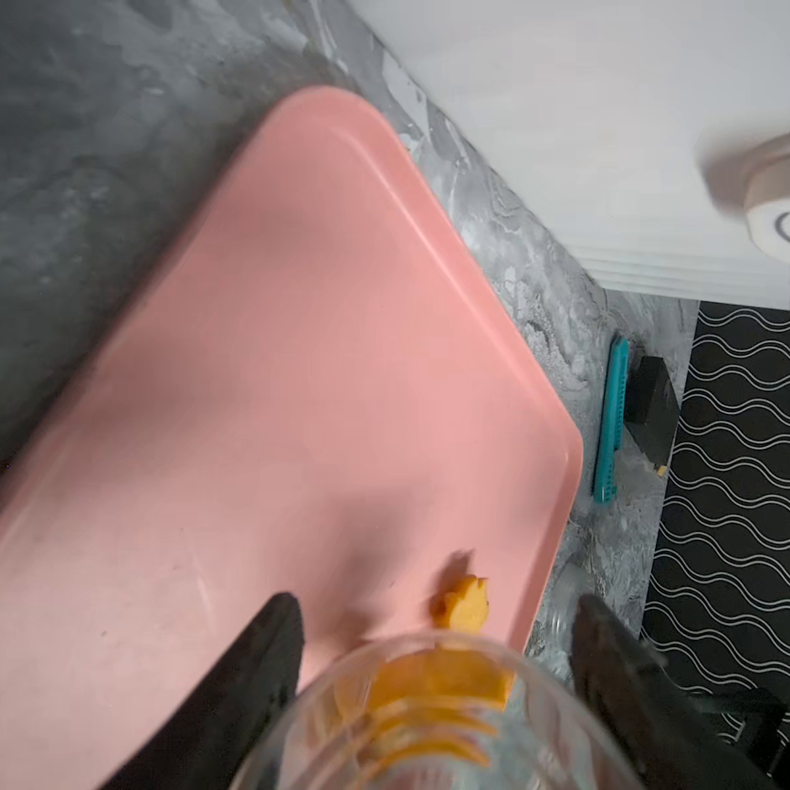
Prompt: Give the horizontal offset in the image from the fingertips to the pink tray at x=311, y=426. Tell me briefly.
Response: Roughly 4.3 centimeters left.

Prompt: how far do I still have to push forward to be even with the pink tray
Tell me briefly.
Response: About 6.4 centimeters along the axis.

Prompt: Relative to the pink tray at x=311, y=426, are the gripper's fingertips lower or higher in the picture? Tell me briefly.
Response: The gripper's fingertips are lower in the picture.

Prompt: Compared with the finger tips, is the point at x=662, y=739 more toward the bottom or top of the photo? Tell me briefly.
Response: The point at x=662, y=739 is closer to the bottom edge than the finger tips.

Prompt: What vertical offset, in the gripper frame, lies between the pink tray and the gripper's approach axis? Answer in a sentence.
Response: Move 0.6 centimeters up.

